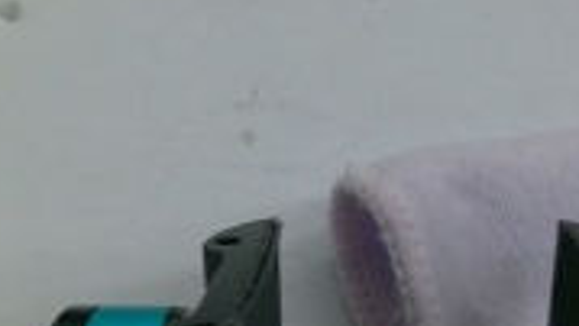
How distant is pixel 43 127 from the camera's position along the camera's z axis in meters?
0.138

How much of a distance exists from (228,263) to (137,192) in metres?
0.050

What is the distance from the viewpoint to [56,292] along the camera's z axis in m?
0.116

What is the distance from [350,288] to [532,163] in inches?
1.89

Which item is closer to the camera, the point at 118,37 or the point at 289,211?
the point at 289,211

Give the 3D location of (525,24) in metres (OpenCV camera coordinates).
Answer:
(0.060, -0.035, 0.177)

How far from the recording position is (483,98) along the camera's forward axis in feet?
0.516

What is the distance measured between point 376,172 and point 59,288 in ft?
0.181

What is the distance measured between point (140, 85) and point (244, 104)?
0.021 meters

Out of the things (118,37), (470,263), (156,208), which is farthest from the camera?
(118,37)

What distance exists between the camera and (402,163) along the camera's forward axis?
12.3 cm

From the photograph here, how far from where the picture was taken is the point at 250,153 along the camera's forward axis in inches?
5.49

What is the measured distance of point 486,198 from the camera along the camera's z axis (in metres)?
0.120

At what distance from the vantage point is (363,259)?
107 millimetres

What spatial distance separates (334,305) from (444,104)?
0.063m

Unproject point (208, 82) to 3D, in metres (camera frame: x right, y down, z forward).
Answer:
(-0.016, -0.016, 0.151)

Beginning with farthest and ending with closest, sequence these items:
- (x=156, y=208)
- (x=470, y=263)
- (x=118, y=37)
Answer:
(x=118, y=37)
(x=156, y=208)
(x=470, y=263)

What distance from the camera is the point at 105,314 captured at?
0.081 metres

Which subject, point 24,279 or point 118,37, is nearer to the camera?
point 24,279

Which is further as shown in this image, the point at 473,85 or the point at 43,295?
the point at 473,85

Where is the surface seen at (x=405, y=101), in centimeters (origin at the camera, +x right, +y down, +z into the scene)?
(2.6, -1.3, 15.4)

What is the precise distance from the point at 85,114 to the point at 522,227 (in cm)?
8.5

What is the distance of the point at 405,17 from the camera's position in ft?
0.564
